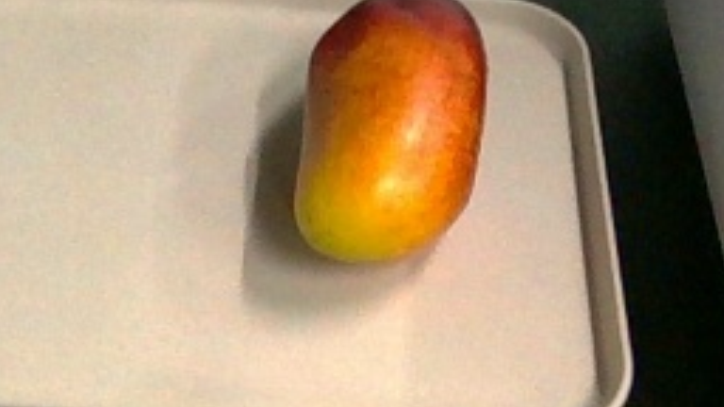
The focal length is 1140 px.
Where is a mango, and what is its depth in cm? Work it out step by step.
Pixel: (394, 94)
Endpoints: (303, 115), (483, 134)
Size in pixels = sqrt((483 - 303)^2 + (134 - 115)^2) = 181 px
True size: about 5.8 cm
Distance = focal length * true size / size in pixels = 1140 * 5.8 / 181 = 36.5 cm
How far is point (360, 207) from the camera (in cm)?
34.5
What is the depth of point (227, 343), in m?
0.35
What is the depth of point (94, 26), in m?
0.46
